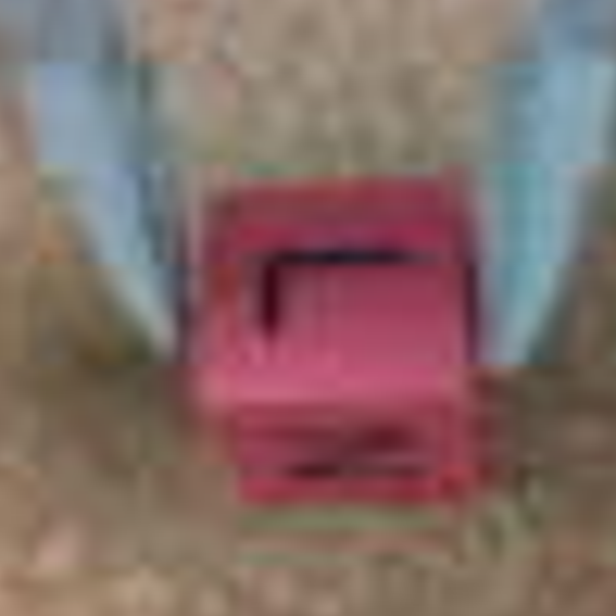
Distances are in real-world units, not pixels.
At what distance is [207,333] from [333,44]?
92 mm

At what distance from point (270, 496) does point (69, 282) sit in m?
0.057

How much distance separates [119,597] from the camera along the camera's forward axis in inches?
7.76

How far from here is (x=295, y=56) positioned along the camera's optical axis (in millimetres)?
245

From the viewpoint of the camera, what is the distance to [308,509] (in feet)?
0.654

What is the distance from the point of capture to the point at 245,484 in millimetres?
191

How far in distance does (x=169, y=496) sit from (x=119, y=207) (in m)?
0.060

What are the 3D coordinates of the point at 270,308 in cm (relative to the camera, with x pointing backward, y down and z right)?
(-17.2, 0.0, -0.5)

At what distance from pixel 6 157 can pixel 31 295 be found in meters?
0.031

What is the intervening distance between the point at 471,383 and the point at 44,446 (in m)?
0.077

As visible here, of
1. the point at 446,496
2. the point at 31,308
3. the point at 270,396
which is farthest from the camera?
the point at 31,308

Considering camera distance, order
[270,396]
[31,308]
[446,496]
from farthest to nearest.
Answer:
[31,308] > [446,496] > [270,396]

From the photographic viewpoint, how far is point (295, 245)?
0.176m

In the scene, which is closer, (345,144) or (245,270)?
(245,270)

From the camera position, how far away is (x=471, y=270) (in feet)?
0.577

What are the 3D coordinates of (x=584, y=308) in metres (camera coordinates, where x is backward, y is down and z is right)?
(-0.210, 0.000, 0.044)

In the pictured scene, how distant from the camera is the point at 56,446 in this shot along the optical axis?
0.692 ft

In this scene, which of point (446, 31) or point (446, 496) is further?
point (446, 31)

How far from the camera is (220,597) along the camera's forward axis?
19.5 centimetres

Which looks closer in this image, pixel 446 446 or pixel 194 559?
pixel 446 446

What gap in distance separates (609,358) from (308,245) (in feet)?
0.189

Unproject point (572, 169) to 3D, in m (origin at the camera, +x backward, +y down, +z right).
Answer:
(-0.150, -0.016, 0.030)

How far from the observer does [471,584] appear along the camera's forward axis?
0.190 m
